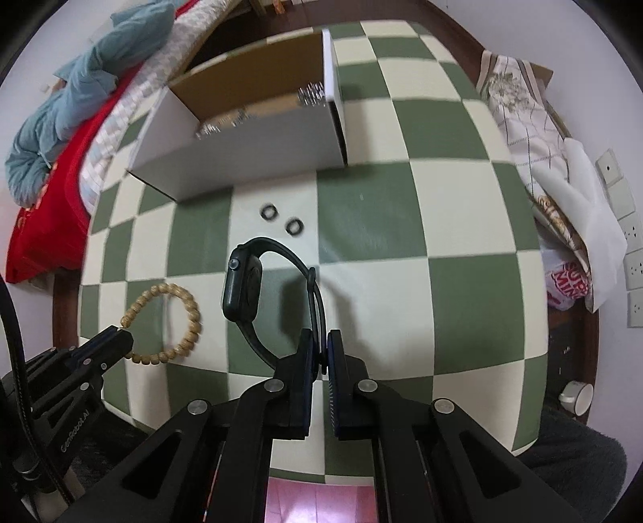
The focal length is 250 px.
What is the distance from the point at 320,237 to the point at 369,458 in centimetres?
17.1

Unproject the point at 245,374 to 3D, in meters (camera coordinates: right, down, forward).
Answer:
(-0.058, 0.078, 0.176)

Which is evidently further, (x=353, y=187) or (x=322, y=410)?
(x=353, y=187)

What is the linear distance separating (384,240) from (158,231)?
0.23 metres

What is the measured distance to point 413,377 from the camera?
150mm

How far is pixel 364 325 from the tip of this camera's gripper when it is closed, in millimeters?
45

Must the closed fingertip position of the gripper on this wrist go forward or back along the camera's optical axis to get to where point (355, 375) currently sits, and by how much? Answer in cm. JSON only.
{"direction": "back", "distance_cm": 4.0}

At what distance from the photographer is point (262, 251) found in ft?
0.44

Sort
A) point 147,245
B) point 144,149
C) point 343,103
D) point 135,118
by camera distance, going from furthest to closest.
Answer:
point 135,118 → point 147,245 → point 343,103 → point 144,149

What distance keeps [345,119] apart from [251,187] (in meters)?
0.11

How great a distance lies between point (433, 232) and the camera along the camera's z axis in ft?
0.54

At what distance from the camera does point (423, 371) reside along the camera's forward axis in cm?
14.9

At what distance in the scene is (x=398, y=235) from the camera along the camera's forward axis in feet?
0.56

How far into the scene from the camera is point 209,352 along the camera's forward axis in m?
0.19

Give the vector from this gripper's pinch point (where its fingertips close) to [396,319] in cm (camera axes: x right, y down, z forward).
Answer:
(5.1, -0.6, 3.1)

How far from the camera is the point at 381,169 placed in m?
0.18

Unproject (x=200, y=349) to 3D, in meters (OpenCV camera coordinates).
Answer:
(-0.102, 0.065, 0.188)

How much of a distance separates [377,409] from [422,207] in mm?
148

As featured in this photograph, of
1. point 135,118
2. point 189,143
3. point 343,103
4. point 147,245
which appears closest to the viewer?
point 189,143

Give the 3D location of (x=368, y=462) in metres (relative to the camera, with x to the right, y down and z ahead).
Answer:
(0.036, 0.140, 0.142)

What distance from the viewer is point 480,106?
0.17 meters

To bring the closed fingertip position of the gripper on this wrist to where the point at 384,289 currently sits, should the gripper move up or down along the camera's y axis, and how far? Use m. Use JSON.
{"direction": "up", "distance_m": 0.026}

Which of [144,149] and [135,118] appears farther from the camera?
[135,118]

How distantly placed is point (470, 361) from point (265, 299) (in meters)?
0.16

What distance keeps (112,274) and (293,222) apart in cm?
25.4

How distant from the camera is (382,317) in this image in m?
0.16
